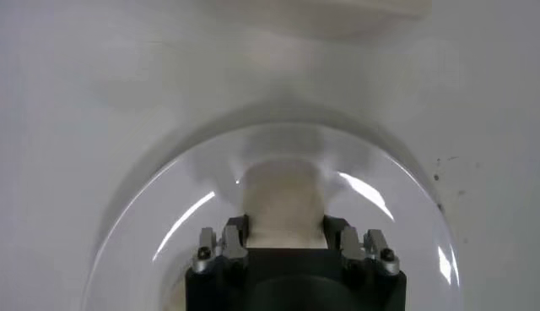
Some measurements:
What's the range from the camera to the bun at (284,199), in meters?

0.25 meters

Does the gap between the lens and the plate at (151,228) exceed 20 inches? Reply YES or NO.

NO

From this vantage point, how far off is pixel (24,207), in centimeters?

22 centimeters

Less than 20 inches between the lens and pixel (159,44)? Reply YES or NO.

YES

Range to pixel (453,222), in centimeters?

27 centimeters

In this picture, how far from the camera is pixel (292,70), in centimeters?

24 centimeters

